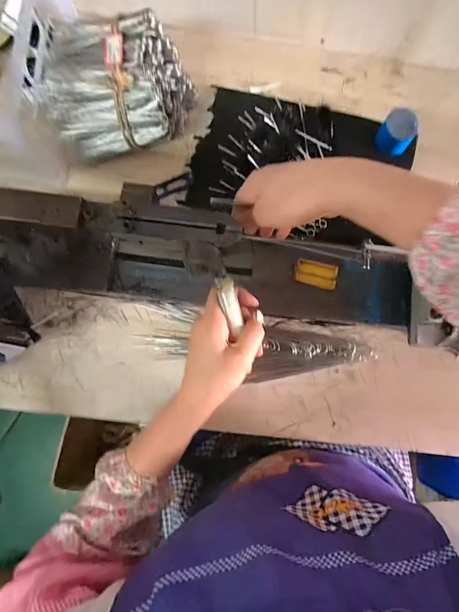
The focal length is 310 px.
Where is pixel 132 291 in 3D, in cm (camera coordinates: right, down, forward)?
(-12.1, -1.7, 41.0)

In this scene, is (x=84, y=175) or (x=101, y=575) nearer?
(x=101, y=575)

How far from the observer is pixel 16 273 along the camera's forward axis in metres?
0.395

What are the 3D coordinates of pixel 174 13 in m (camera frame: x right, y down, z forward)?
(-0.078, -0.427, 0.484)

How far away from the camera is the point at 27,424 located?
45.50 inches

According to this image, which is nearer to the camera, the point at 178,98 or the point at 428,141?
the point at 178,98

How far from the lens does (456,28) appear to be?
43.4 centimetres

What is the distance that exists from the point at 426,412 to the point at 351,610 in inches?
13.40

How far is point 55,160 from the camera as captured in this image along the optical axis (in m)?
0.465

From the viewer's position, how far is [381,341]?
1.392 ft

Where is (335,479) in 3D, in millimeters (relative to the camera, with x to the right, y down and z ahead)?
(99, 161, 278)

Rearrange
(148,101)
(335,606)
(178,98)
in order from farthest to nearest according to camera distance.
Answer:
1. (178,98)
2. (148,101)
3. (335,606)

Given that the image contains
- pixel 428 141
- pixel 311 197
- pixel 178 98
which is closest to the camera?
pixel 311 197

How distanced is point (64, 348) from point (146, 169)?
0.911 feet

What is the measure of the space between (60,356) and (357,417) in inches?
16.03

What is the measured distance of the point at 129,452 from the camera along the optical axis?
31.7 centimetres

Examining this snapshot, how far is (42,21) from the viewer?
0.433m

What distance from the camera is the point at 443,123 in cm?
51.6

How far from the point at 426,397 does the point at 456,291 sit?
28.5 cm

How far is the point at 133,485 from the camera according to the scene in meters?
0.300

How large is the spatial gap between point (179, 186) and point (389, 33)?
38.2cm

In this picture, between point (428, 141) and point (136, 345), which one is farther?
point (428, 141)

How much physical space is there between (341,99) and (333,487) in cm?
53.6
